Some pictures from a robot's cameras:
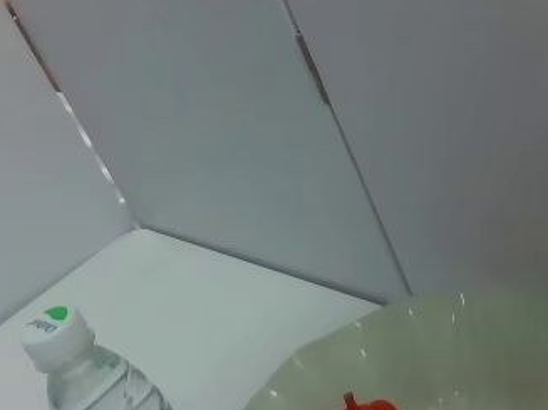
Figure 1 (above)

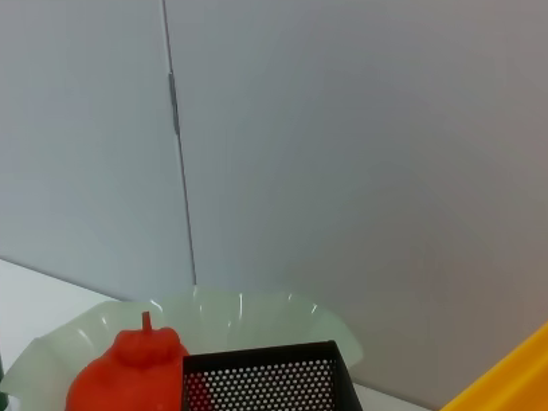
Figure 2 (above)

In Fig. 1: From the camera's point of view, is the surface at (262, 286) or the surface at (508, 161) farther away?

The surface at (262, 286).

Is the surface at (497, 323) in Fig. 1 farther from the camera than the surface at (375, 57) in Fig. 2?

Yes.

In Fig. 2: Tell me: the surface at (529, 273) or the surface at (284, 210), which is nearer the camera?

The surface at (529, 273).

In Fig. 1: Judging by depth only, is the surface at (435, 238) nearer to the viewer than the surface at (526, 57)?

No.

